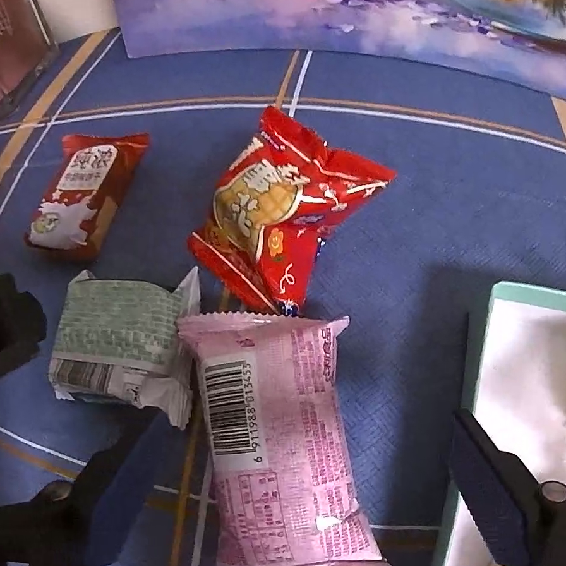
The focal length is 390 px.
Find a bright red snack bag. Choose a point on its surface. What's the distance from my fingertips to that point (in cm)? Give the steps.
Where the fingertips would meet: pixel (305, 409), depth ≈ 12.9 cm
Bright red snack bag: pixel (283, 195), depth ≈ 13.6 cm
Forward = object depth − fingertip depth = 13.6 − 12.9 = 0.7 cm
Right of the fingertips ≈ -0.8 cm
Down from the fingertips ≈ -7.5 cm
Total distance = √(forward² + right² + down²) = √(0.7² + (-0.8)² + (-7.5)²) = 7.6 cm
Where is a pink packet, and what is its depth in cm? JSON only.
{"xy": [290, 515], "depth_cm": 11.2}
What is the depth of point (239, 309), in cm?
17.4
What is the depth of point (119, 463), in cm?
7.5
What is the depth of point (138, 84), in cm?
24.7
